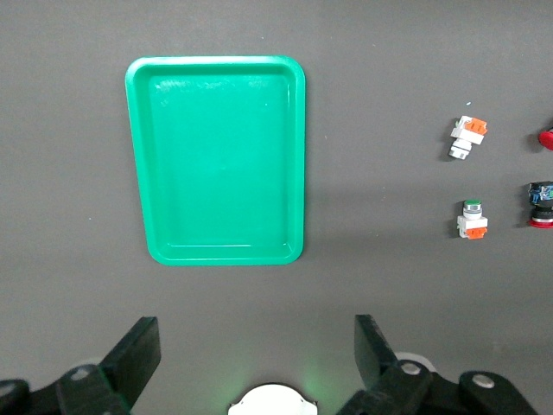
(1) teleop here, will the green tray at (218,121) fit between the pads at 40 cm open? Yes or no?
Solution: yes
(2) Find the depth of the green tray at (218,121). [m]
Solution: 0.53 m
